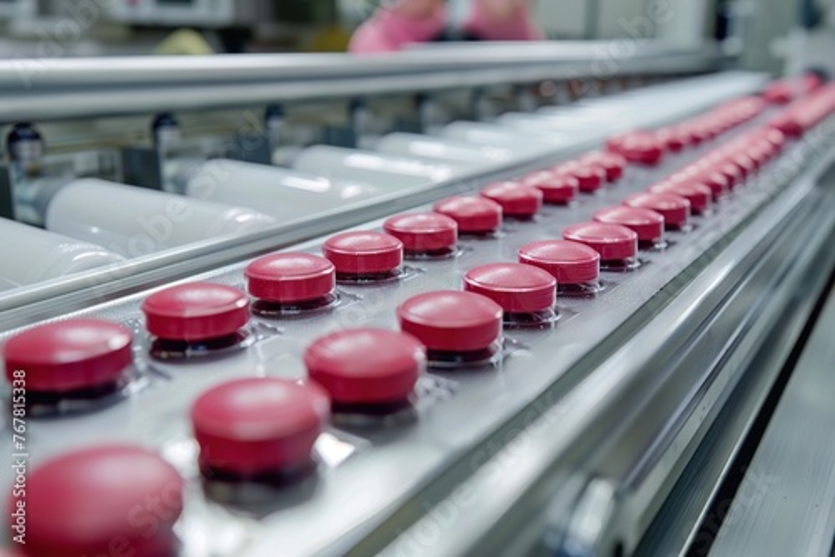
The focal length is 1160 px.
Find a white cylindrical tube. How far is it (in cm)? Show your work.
Location: (144, 217)
Edges: (47, 210), (274, 224)
Size in pixels = √((274 - 47)² + (224 - 210)²) = 227 px
Actual size ≈ 6.5 cm
Depth = focal length · actual size / size in pixels = 1160 · 6.5 / 227 = 33.2 cm
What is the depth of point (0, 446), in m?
0.22
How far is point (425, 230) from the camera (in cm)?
30.9
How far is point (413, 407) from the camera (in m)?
0.23
